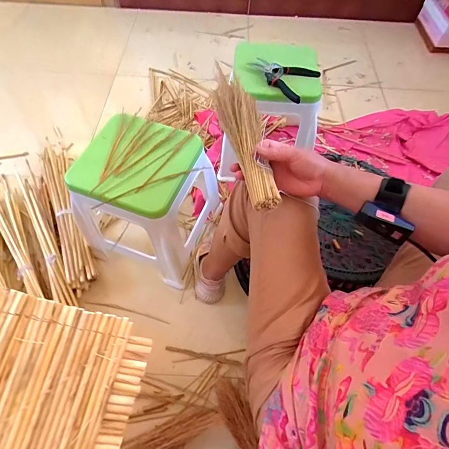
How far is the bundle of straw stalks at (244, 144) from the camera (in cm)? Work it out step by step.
Opposite edges: (216, 63), (273, 208)
Real size parallel to the image plane ≈ 26.0 cm
Apparent size = √((273 − 216)² + (208 − 63)²) = 156 px
Focal length ≈ 300 px
Depth = focal length × real size ÷ apparent size = 300 × 26.0 ÷ 156 = 50.0 cm
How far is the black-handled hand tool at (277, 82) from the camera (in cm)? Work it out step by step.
Opposite edges: (248, 64), (300, 101)
Real size parallel to the image plane ≈ 17.4 cm
Apparent size = √((300 − 248)² + (101 − 64)²) = 64 px
Depth = focal length × real size ÷ apparent size = 300 × 17.4 ÷ 64 = 81.6 cm
